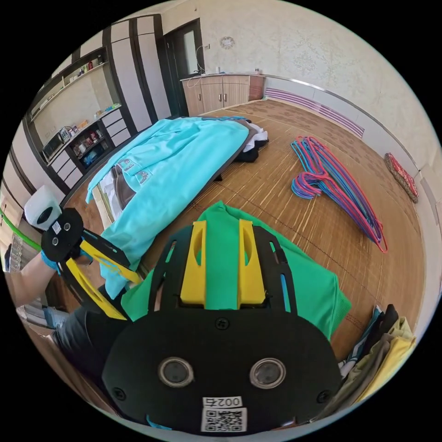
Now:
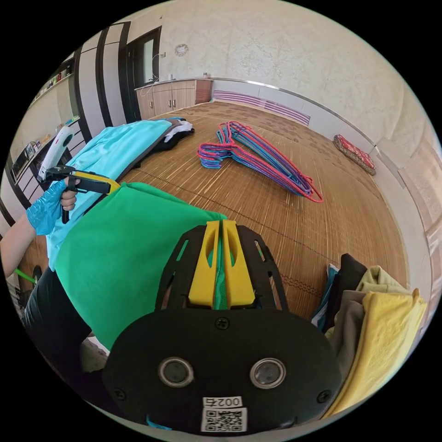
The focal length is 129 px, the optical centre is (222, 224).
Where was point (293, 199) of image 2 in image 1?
[365, 241]
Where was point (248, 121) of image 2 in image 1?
[311, 130]
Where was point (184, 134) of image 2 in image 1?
[262, 143]
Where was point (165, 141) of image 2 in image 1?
[244, 150]
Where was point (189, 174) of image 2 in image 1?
[283, 202]
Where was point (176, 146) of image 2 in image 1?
[257, 159]
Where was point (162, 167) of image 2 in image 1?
[250, 187]
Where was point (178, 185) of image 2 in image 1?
[275, 216]
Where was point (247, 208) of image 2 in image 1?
[336, 253]
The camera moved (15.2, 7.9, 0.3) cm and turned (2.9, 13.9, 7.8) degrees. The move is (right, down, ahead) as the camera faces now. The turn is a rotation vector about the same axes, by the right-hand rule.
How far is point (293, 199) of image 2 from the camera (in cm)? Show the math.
Same point in image 1: (365, 241)
Lens distortion: too large to triangulate
Depth ≈ 31.7 cm
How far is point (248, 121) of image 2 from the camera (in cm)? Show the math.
Same point in image 1: (311, 130)
Lens distortion: too large to triangulate
Depth ≈ 70.4 cm
